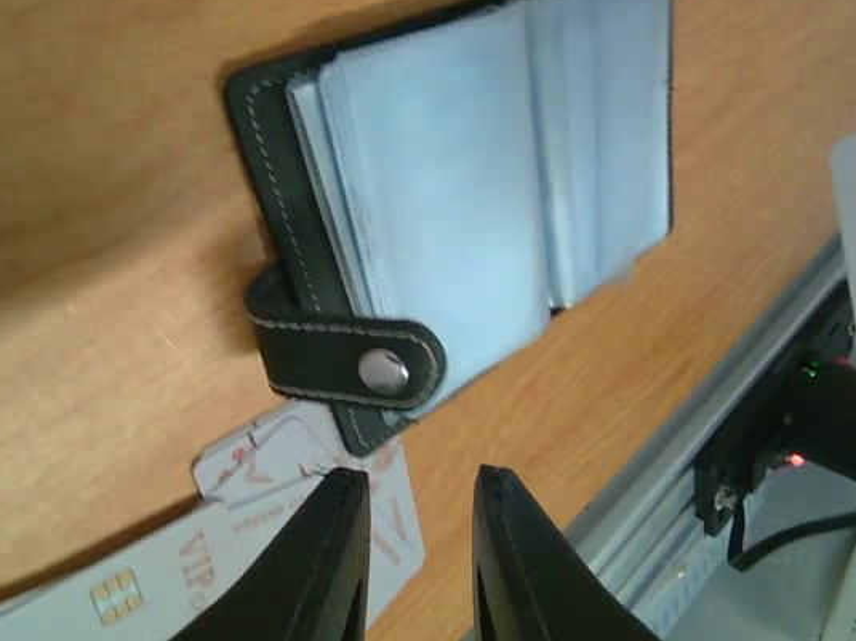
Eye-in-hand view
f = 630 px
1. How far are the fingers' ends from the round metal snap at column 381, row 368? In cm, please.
About 3.4 centimeters.
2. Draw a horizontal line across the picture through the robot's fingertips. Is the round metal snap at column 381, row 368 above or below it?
Above.
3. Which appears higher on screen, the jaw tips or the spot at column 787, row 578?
The jaw tips.
